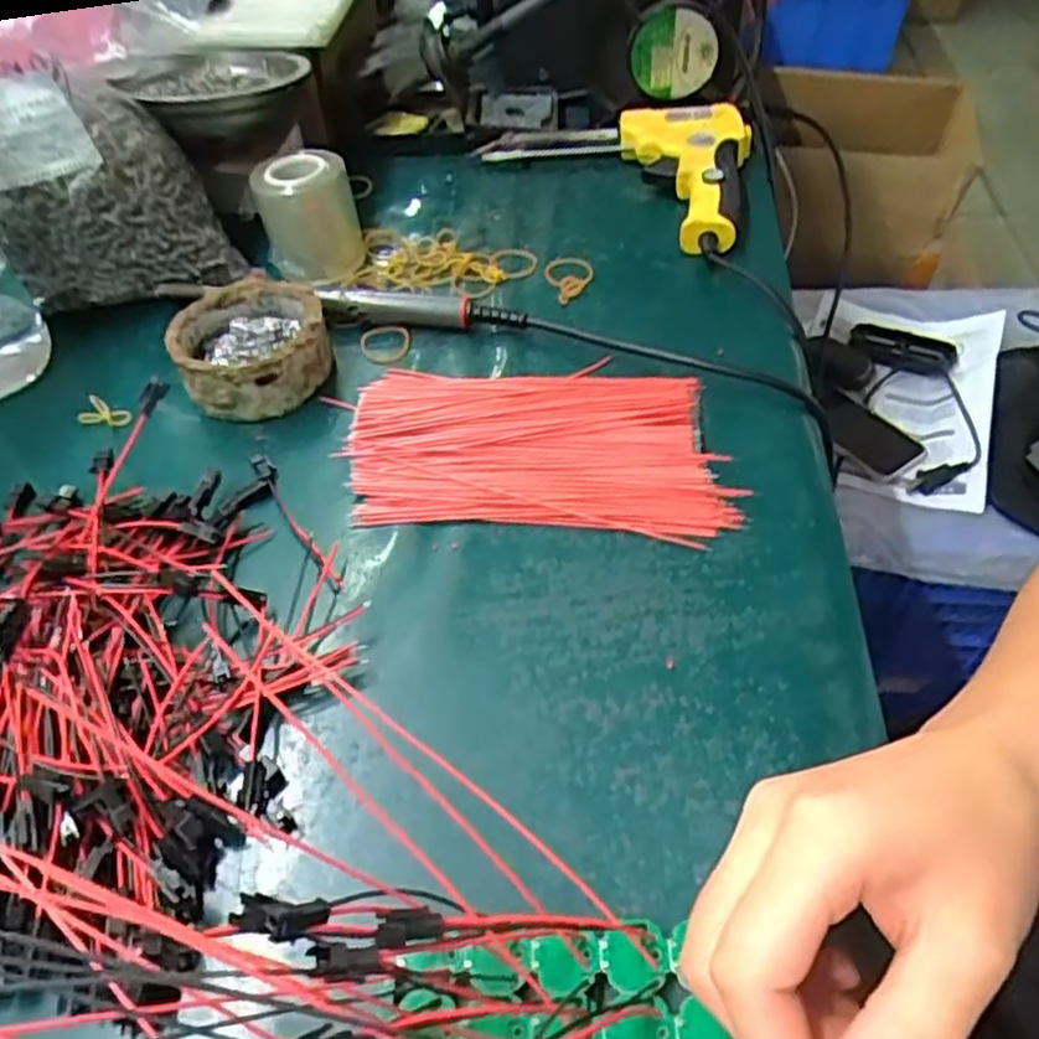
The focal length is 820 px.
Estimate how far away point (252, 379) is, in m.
0.444
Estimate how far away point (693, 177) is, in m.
0.545
